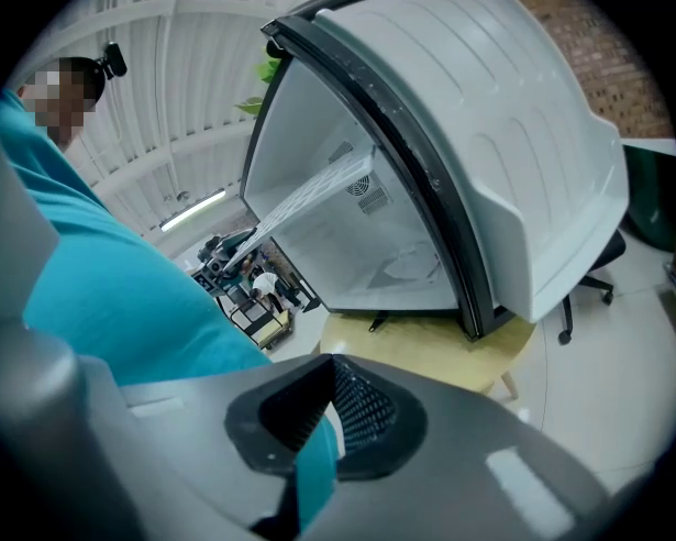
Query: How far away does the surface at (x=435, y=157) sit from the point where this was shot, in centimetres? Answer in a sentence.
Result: The surface at (x=435, y=157) is at a depth of 10.7 cm.
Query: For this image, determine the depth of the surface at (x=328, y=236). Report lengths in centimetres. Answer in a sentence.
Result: The depth of the surface at (x=328, y=236) is 52.2 cm.
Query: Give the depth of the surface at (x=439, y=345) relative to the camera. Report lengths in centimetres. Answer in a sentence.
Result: The range from the camera to the surface at (x=439, y=345) is 22.5 cm.
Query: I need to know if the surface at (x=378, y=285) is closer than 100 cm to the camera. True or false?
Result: true
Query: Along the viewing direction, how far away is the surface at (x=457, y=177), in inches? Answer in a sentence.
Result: The distance between the lens and the surface at (x=457, y=177) is 4.3 in.
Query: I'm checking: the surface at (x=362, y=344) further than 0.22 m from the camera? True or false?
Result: true
